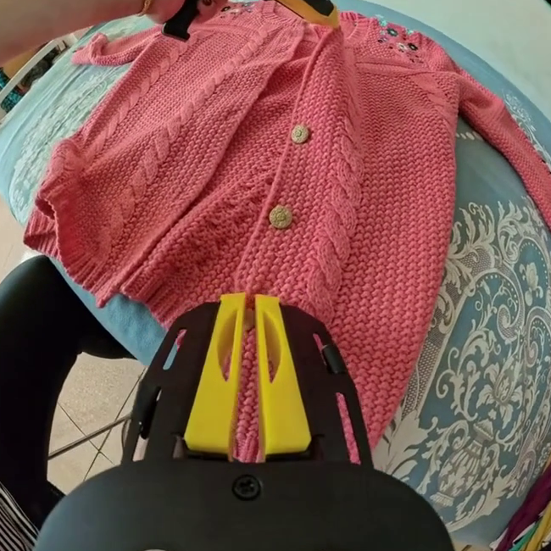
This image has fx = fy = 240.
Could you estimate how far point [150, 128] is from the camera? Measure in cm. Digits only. 20.8
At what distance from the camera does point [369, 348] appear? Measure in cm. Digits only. 15.3
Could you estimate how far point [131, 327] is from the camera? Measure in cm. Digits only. 17.3
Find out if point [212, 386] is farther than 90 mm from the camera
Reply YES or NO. NO
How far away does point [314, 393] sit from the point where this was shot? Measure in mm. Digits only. 70
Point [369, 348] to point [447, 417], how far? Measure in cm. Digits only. 10.7
